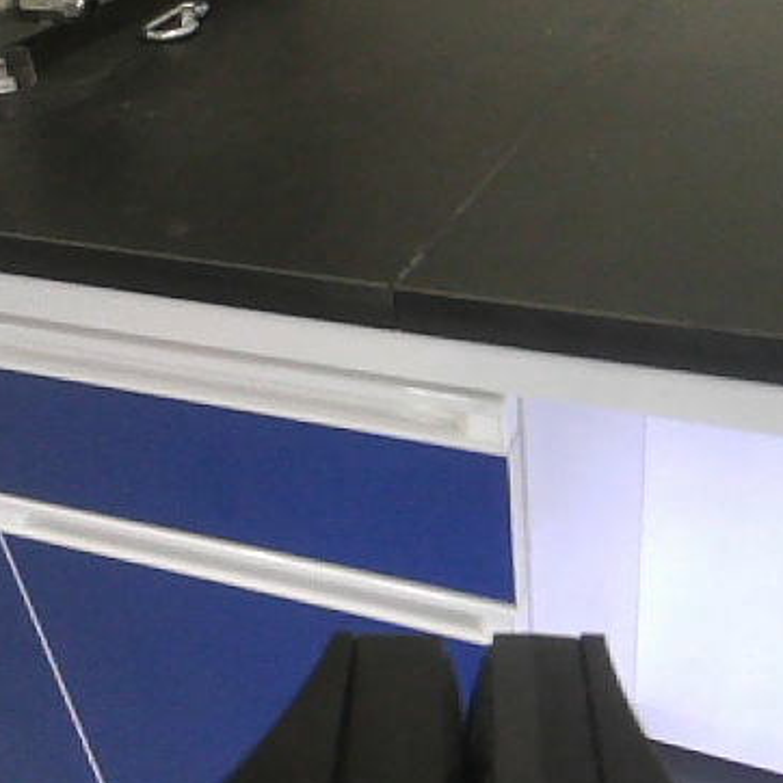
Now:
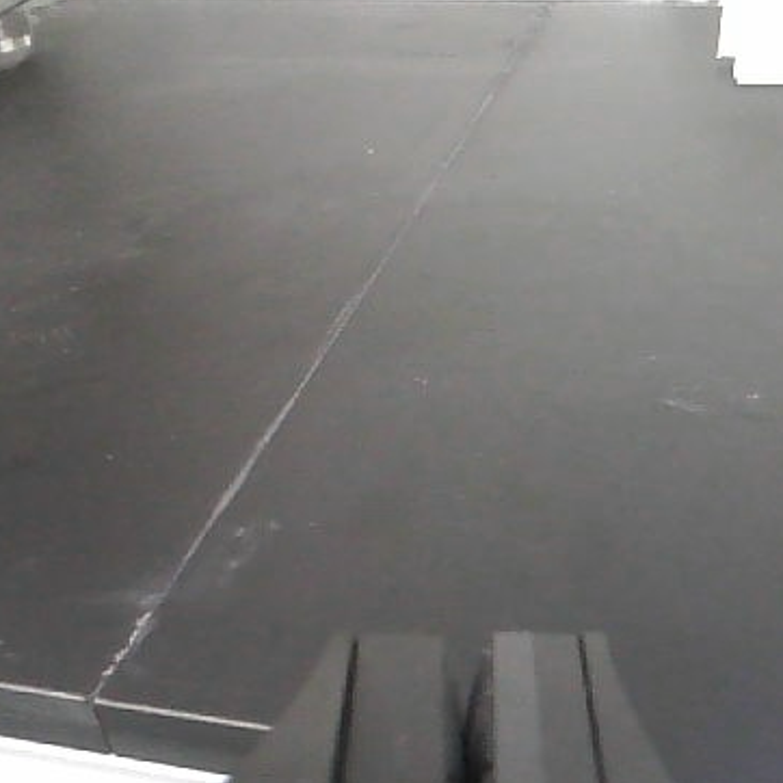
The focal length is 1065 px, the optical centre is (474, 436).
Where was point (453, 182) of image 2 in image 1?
[612, 56]
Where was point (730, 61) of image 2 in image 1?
out of view
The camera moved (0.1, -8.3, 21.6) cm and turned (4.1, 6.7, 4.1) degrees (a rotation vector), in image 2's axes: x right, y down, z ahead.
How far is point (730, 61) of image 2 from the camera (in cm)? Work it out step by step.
Same point in image 1: out of view, so can't triangulate
Depth ≈ 73.2 cm
